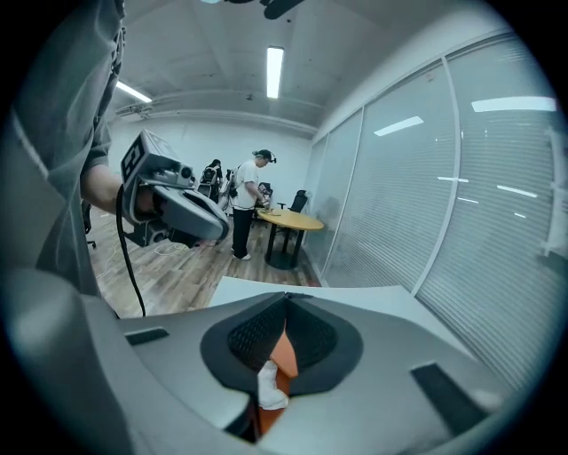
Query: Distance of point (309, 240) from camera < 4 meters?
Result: yes
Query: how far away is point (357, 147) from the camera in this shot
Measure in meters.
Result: roughly 1.321 meters
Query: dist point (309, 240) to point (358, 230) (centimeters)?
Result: roughly 137.8 centimeters
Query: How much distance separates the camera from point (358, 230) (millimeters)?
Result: roughly 1217 millimeters
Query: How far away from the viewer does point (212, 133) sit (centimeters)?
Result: roughly 302.8 centimeters
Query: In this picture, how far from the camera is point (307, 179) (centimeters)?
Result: roughly 330.9 centimeters
